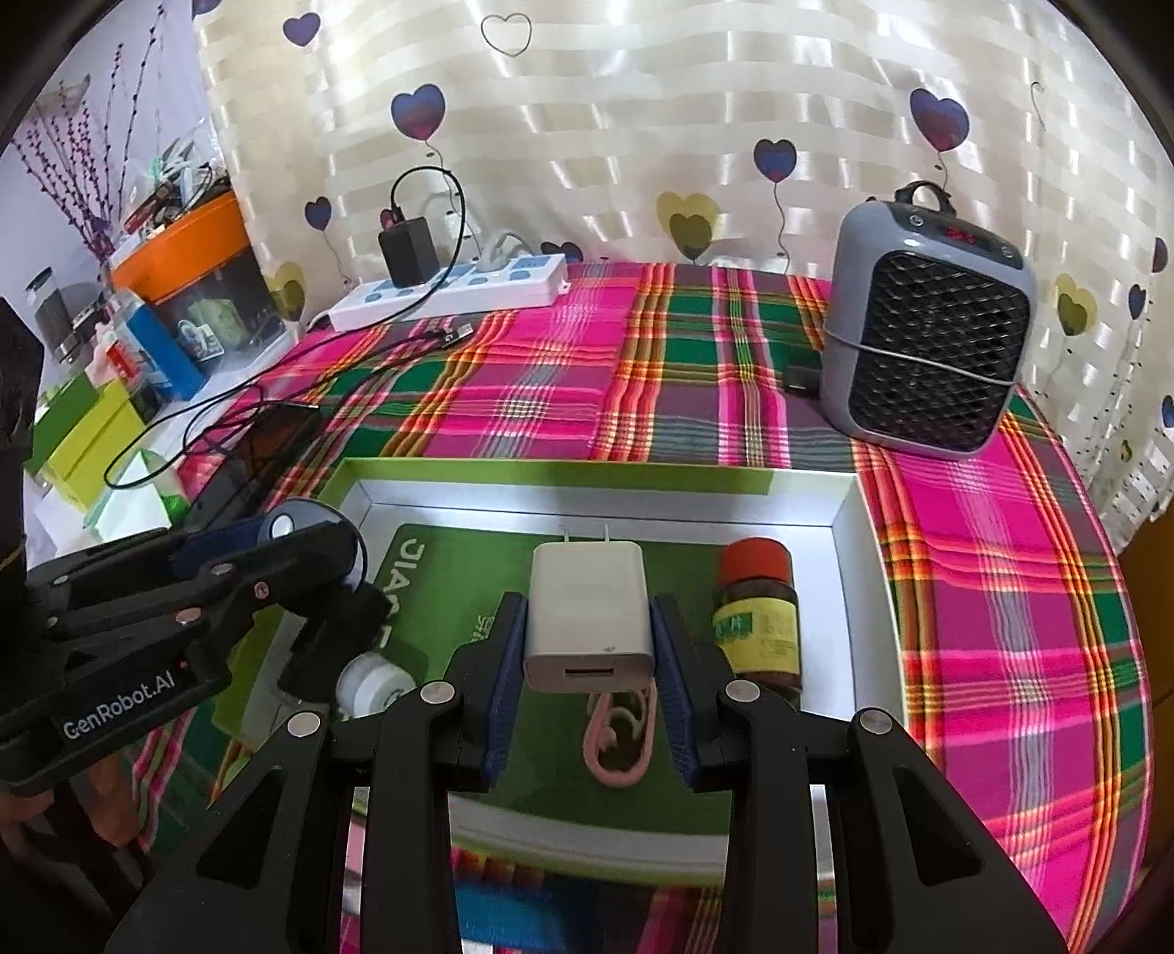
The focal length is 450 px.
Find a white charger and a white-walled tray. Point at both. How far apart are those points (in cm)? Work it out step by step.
White charger: at (591, 617), depth ≈ 10.9 cm
White-walled tray: at (844, 558), depth ≈ 16.5 cm
Offset across the image ≈ 10.7 cm
Depth offset = 16.5 − 10.9 = 5.6 cm
Straight-line distance = √(offset across the image² + depth offset²) = √(10.7² + 5.6²) = 12.1 cm
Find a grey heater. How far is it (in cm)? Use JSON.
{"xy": [929, 323], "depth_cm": 15.1}
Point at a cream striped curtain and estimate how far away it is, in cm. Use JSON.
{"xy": [661, 111], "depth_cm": 29.2}
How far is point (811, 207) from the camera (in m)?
0.325
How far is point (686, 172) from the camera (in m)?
0.336
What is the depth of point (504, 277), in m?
0.370
